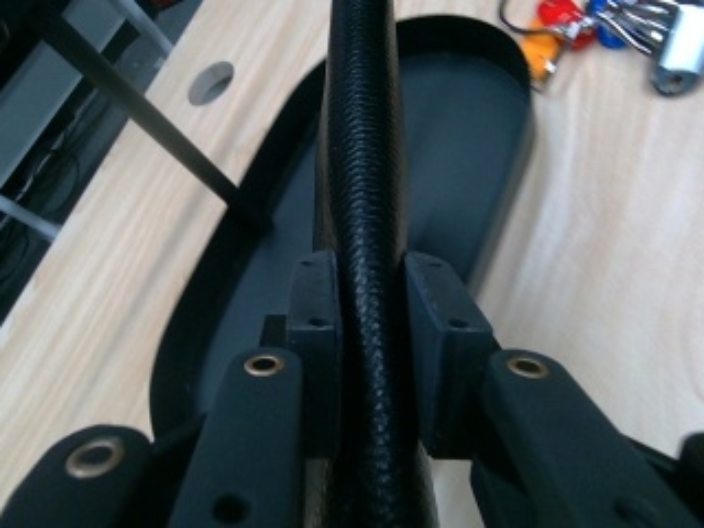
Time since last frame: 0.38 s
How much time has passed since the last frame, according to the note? 0.38 s
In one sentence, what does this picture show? A black two-jawed gripper is positioned around a long black textured object, with a dark rounded tray and some colourful small items on a light wooden surface behind it.
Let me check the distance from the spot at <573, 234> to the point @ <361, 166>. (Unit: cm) 15.1
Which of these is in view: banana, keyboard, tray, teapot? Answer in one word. Tray
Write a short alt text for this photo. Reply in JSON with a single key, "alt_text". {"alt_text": "Black gripper jaws around a dark, textured curved object above a black oval tray on a pale wooden table"}
